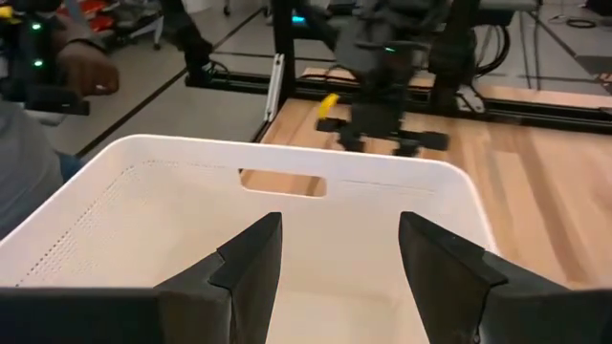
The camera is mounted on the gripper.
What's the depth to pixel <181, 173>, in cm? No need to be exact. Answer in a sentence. Pixel <181, 173> has a depth from the camera of 30 centimeters.
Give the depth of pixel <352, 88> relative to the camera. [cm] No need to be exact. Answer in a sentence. Measured from the camera, pixel <352, 88> is 75 centimeters away.
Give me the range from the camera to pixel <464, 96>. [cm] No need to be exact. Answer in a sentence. Pixel <464, 96> sits 69 centimeters from the camera.
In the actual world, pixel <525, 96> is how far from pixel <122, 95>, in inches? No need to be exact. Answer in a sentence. A string stretched from pixel <525, 96> to pixel <122, 95> would measure 112 inches.
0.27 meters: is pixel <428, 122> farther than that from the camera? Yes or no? Yes
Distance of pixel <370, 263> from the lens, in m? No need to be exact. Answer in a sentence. The estimated depth of pixel <370, 263> from the camera is 0.33 meters.
